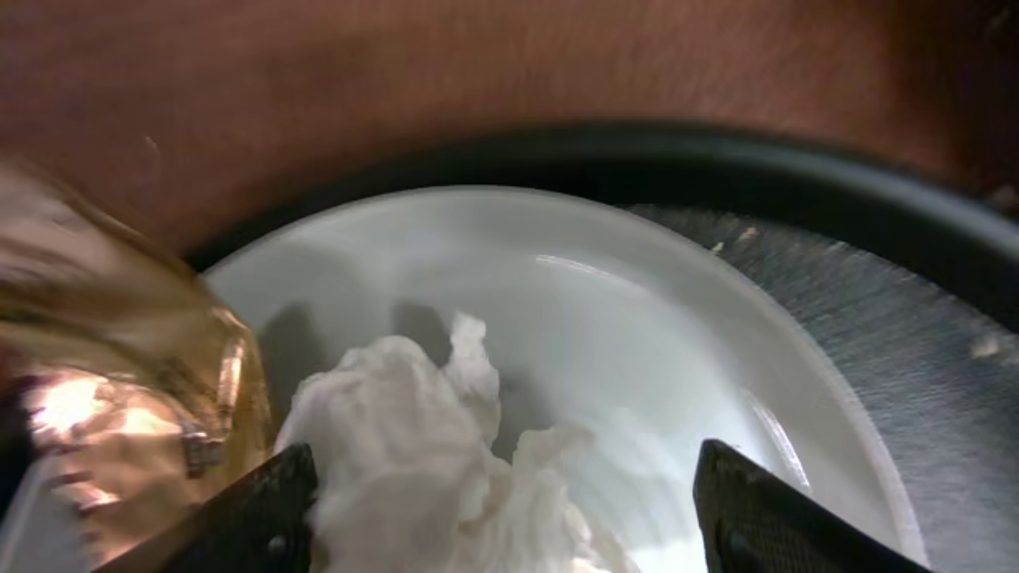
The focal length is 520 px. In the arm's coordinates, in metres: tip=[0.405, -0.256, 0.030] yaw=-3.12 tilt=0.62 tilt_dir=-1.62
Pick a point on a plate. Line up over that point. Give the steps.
Plate: at (639, 319)
Going straight down, the gripper lands at: (499, 443)
Offset right in the picture ≈ 0.036 m
Offset up in the picture ≈ 0.032 m
Picture right, in the arm's axes = (cos(yaw), sin(yaw)) = (cos(-3.12), sin(-3.12)) = (-1.000, -0.022)
Picture up, in the arm's axes = (-sin(yaw), cos(yaw)) = (0.022, -1.000)
Move = offset right × picture right + offset up × picture up = 0.036 × (-1.000, -0.022) + 0.032 × (0.022, -1.000) = (-0.035, -0.033) m
Target = tip + move = (0.405, -0.256) + (-0.035, -0.033) = (0.370, -0.289) m
Length of the move = √((-0.035)² + (-0.033)²) = 0.048 m
Lined up to begin with (within 0.02 m)? 0.048 ≥ 0.02, so no
